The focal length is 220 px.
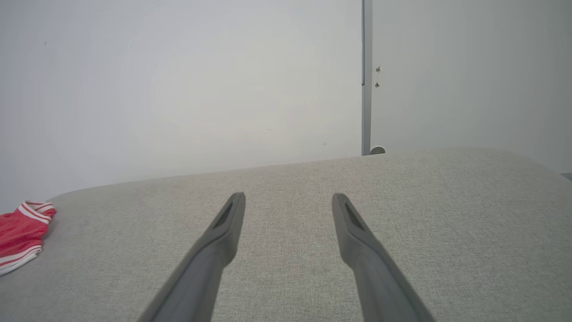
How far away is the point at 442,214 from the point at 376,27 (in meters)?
0.484

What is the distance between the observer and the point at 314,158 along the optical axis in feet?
2.117

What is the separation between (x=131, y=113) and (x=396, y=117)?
76.9 centimetres

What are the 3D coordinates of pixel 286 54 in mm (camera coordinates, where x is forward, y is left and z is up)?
(530, -4, 261)

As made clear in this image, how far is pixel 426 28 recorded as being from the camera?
52.6cm

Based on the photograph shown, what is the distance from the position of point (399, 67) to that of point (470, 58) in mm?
176

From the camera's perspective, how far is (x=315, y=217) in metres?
0.292

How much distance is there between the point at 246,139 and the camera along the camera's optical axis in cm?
63.8

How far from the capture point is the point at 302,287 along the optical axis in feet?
0.708

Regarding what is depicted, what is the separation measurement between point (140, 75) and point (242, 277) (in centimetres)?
60.1

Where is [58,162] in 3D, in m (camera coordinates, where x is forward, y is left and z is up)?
(0.739, 0.788, 0.001)

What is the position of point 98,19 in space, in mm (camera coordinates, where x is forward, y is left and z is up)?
(525, 467, 360)

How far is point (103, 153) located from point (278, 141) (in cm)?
57.8

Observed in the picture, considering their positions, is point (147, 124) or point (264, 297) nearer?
point (264, 297)

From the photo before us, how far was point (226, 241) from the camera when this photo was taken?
0.279 feet

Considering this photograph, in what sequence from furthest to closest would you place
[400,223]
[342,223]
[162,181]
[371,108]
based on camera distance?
[371,108] → [162,181] → [400,223] → [342,223]

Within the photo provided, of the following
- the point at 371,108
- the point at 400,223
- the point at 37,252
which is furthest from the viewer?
the point at 371,108

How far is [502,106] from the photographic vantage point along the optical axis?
58.7cm

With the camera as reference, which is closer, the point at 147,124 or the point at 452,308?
the point at 452,308

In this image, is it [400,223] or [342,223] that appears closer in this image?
[342,223]

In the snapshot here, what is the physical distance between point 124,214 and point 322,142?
483mm

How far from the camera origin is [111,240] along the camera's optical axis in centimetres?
33.5

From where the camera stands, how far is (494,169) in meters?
0.334
